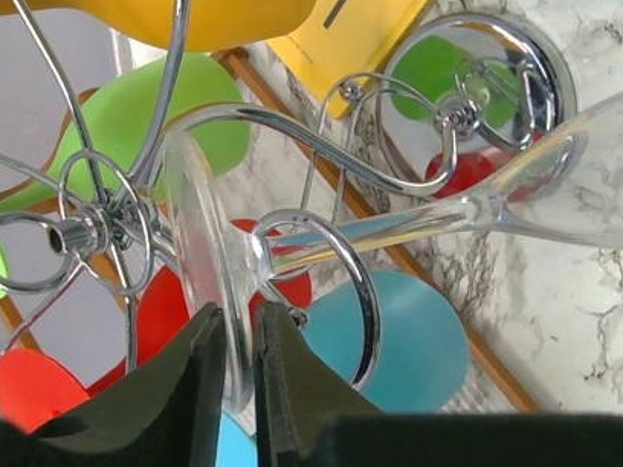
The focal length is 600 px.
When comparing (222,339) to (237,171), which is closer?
(222,339)

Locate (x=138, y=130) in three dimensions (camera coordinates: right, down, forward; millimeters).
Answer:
(-91, -54, 308)

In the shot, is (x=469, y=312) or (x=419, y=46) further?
(x=469, y=312)

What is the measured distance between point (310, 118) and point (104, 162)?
1.180 feet

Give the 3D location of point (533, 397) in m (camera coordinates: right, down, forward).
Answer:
(0.177, 0.131, 0.487)

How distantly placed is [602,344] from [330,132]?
0.899 feet

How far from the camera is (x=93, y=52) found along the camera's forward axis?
0.691 m

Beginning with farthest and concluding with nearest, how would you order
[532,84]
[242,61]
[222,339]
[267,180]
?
[267,180] → [242,61] → [532,84] → [222,339]

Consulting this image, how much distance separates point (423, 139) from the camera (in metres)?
0.473

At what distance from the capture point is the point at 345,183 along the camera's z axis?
0.532m

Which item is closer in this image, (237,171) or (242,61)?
(242,61)

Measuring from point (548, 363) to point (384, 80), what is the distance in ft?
0.834

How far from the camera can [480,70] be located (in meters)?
0.424

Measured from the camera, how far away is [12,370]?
0.252m

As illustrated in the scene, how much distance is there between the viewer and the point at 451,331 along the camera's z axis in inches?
12.09

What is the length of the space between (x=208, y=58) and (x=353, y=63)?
16.1 centimetres

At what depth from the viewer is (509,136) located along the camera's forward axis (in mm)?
424

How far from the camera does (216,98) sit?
353 mm

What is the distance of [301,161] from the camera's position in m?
0.567

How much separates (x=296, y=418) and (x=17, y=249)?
64.5 cm

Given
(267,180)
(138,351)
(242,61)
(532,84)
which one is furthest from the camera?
(267,180)

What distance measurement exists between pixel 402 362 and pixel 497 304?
238 millimetres

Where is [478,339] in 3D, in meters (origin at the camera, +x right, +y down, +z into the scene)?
(0.135, 0.086, 0.495)
